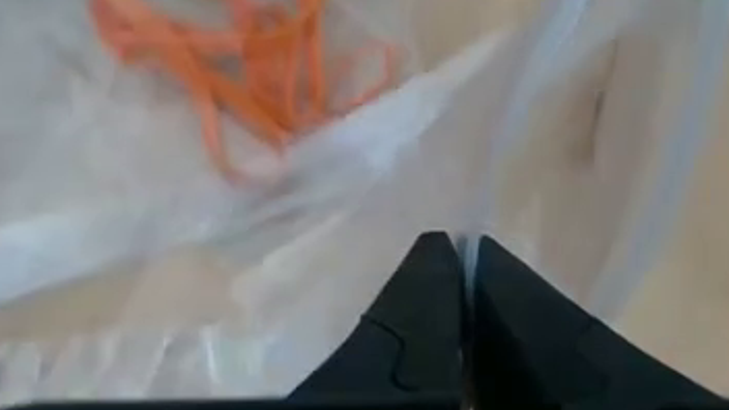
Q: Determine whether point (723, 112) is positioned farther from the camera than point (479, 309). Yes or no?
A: Yes.
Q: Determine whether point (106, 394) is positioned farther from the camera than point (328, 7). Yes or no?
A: No.
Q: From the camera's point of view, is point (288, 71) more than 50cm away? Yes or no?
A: No.
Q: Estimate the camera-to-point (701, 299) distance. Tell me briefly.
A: The depth is 20.4cm.
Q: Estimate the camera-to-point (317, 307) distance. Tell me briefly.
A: Maybe 19.8cm.
